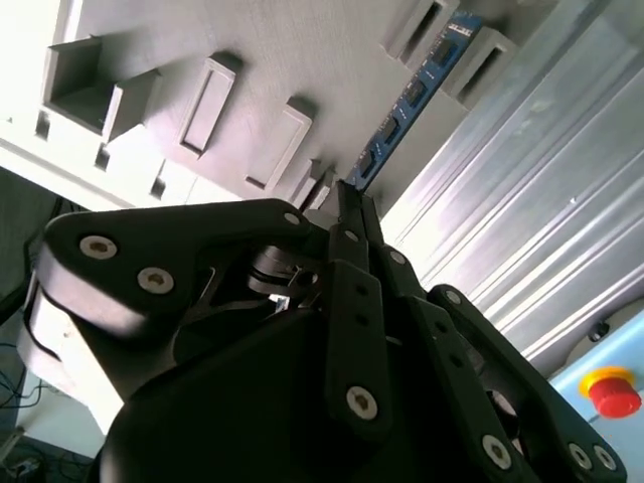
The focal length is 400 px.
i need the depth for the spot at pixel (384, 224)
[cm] The depth is 27.3 centimeters.
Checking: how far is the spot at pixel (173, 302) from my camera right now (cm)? Its depth is about 7.3 centimeters.
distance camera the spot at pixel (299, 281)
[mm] It's about 117 millimeters away.
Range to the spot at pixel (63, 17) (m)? The camera is 0.217 meters from the spot at pixel (63, 17).
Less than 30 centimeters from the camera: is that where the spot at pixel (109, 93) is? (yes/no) Yes
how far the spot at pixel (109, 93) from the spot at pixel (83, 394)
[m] They're about 0.205 meters apart.
